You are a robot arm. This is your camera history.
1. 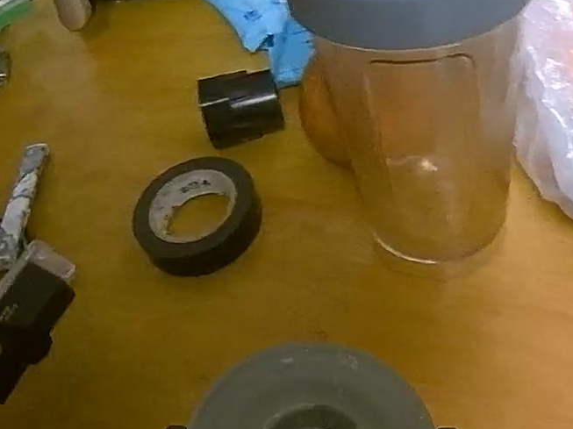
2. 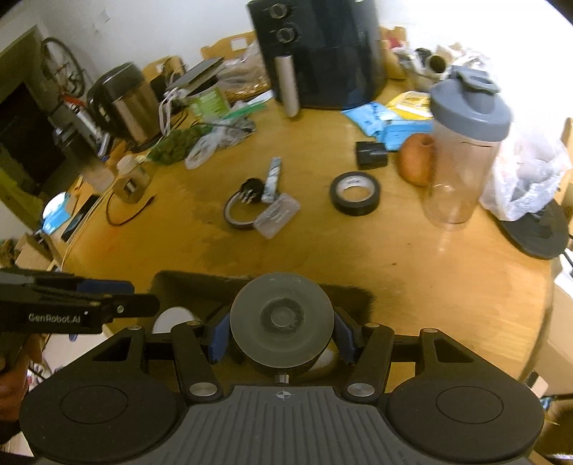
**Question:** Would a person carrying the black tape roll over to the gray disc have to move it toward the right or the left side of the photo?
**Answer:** left

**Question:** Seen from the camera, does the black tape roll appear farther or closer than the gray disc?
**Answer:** farther

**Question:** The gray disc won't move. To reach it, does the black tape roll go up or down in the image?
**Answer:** down

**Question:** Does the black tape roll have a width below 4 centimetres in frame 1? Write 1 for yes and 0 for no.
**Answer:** 0

